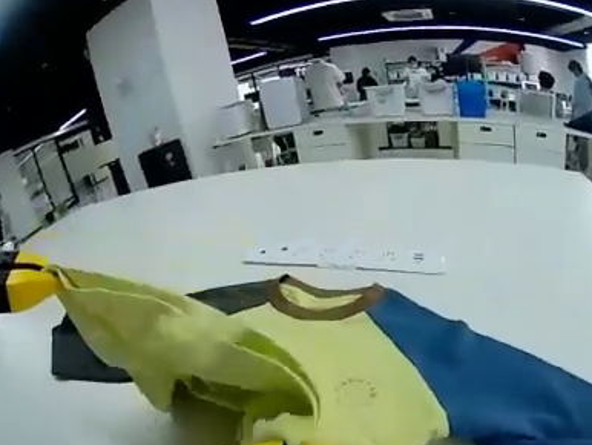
<question>In this picture, how far from the camera is the spot at (74, 121) in m? Round it.</question>
<answer>5.3 meters or so.</answer>
<question>Give me the depth of the spot at (178, 168). Answer in m. Round it.</question>
<answer>2.6 meters, roughly.</answer>
<question>what is distance of the spot at (160, 439) to the camera
Answer in m. Round it.</question>
<answer>It's 0.2 meters away.</answer>
<question>Give me the direct distance from the spot at (160, 439) to the spot at (181, 226). Answer in m. Round it.</question>
<answer>Looks like 0.6 meters.</answer>
